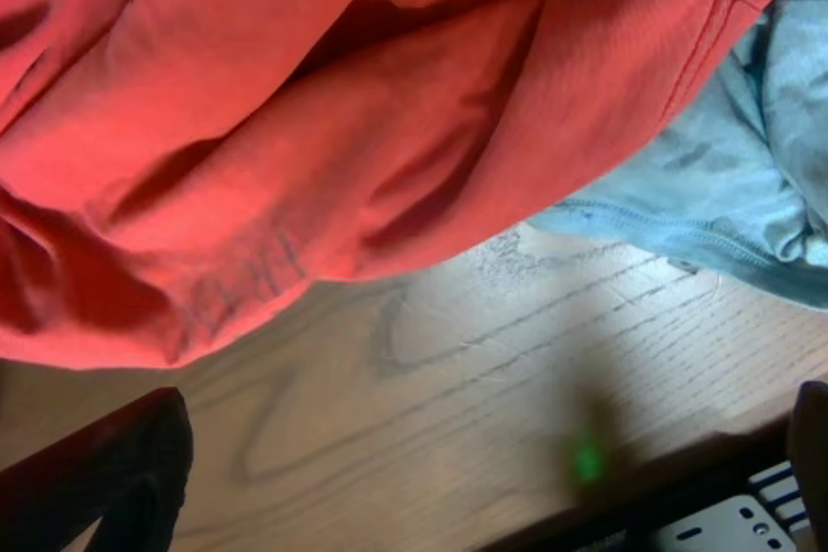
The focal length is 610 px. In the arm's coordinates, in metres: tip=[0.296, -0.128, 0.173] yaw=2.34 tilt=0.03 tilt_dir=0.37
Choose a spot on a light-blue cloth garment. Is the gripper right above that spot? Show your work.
Light-blue cloth garment: pixel (746, 196)
Where the gripper would land: (491, 142)
Offset right in the picture ≈ 0.111 m
Offset up in the picture ≈ -0.038 m
Picture right, in the arm's axes = (cos(yaw), sin(yaw)) = (cos(2.34), sin(2.34)) = (-0.696, 0.718)
Picture up, in the arm's axes = (-sin(yaw), cos(yaw)) = (-0.718, -0.696)
Move = offset right × picture right + offset up × picture up = 0.111 × (-0.696, 0.718) + (-0.038) × (-0.718, -0.696) = (-0.050, 0.106) m
New position = tip + move = (0.296, -0.128) + (-0.050, 0.106) = (0.246, -0.022) m
Length of the move = √((-0.050)² + 0.106²) = 0.117 m
Lined up (within 0.02 m)? 0.117 ≥ 0.02, so no
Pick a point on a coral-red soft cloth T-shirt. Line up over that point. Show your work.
Coral-red soft cloth T-shirt: pixel (254, 83)
Where the gripper would land: (491, 142)
Offset right in the picture ≈ -0.087 m
Offset up in the picture ≈ 0.016 m
Picture right, in the arm's axes = (cos(yaw), sin(yaw)) = (cos(2.34), sin(2.34)) = (-0.696, 0.718)
Picture up, in the arm's axes = (-sin(yaw), cos(yaw)) = (-0.718, -0.696)
Move = offset right × picture right + offset up × picture up = -0.087 × (-0.696, 0.718) + 0.016 × (-0.718, -0.696) = (0.049, -0.074) m
New position = tip + move = (0.296, -0.128) + (0.049, -0.074) = (0.345, -0.202) m
Length of the move = √(0.049² + (-0.074)²) = 0.089 m
Already lined up (within 0.02 m)? 0.089 ≥ 0.02, so no
